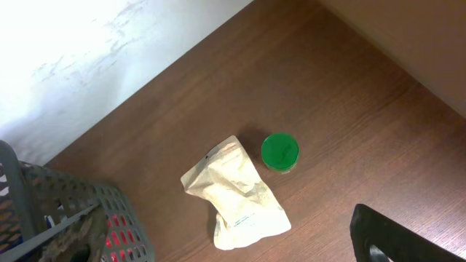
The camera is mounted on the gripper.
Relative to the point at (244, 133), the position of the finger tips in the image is lower.
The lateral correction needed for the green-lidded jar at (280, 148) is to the right.
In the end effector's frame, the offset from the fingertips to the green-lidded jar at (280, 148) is 85 millimetres right, 130 millimetres down and 294 millimetres forward.
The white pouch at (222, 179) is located 382 millimetres from the end effector's fingertips.
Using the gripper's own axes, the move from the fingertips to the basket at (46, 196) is 253 millimetres left, 143 millimetres down and 179 millimetres forward.
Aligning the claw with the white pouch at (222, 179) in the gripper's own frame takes 19 millimetres left and 213 millimetres down.
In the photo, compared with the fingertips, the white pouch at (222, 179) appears higher.
